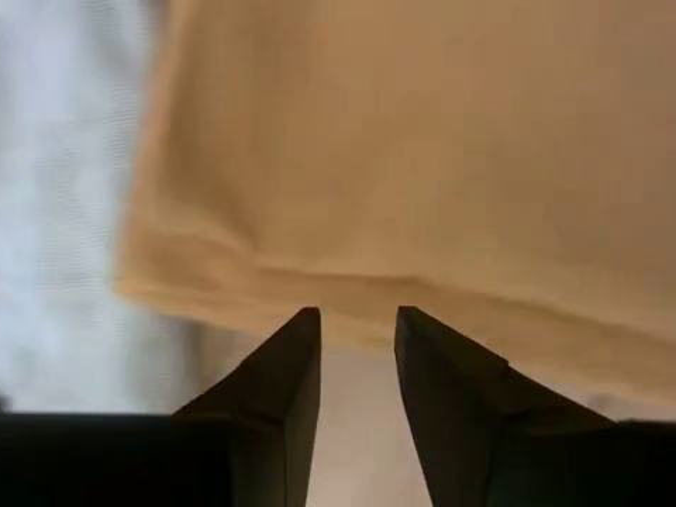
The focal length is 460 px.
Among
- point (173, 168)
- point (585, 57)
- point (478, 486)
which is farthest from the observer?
point (173, 168)

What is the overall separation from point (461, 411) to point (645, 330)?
0.091m

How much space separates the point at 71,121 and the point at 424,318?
183 millimetres

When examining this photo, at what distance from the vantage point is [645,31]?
0.128 meters

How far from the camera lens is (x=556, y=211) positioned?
13.9cm

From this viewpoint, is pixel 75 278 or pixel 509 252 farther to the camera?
pixel 75 278

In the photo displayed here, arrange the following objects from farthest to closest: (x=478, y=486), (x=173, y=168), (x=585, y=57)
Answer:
(x=173, y=168) → (x=585, y=57) → (x=478, y=486)

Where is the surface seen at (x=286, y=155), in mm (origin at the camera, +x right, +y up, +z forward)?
(-20, 38, 176)

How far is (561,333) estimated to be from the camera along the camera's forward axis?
14.2 cm

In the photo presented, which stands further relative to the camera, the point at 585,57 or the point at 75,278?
the point at 75,278

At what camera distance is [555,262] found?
140 millimetres

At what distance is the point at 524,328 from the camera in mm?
146

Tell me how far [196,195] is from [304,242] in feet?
0.159

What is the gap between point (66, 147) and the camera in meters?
0.197

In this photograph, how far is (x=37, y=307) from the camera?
0.214 metres

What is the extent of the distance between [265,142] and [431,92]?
6.5 centimetres

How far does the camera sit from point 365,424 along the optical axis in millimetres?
175

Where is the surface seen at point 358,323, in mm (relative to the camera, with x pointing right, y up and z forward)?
(7, -26, 171)

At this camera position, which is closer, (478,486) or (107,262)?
(478,486)

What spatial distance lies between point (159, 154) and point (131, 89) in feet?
0.108

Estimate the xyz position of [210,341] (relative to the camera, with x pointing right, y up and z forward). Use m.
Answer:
(-0.056, -0.038, 0.195)

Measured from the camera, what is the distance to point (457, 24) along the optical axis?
148 millimetres

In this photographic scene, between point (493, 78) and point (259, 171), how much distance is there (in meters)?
0.090
